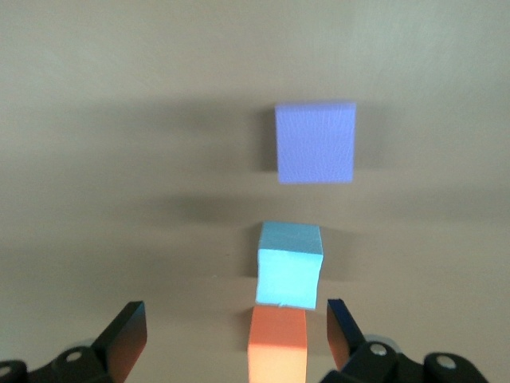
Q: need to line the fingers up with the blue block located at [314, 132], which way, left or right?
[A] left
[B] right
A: [B] right
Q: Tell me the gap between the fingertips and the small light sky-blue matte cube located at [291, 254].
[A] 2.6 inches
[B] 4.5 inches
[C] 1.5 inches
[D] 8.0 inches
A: [B] 4.5 inches
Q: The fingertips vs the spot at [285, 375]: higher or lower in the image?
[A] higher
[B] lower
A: [A] higher
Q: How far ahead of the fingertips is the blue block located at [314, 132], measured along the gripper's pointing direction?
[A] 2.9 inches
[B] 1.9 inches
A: [A] 2.9 inches
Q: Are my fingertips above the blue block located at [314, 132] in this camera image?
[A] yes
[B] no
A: [B] no
